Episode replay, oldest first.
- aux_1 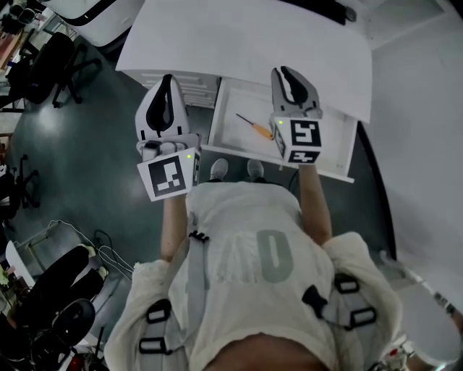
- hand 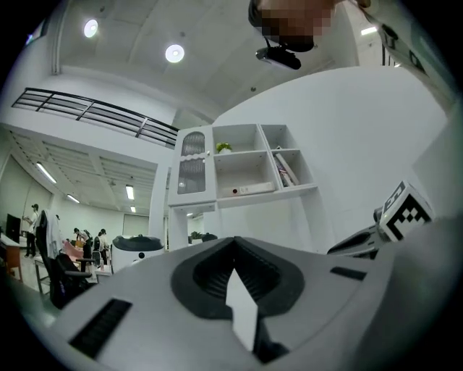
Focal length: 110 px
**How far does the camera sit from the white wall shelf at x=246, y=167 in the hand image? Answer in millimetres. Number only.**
913

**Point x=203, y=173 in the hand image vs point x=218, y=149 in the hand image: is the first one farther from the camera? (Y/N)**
N.

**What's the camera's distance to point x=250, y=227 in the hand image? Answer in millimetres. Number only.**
1249

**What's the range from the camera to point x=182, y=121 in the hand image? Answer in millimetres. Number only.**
3437

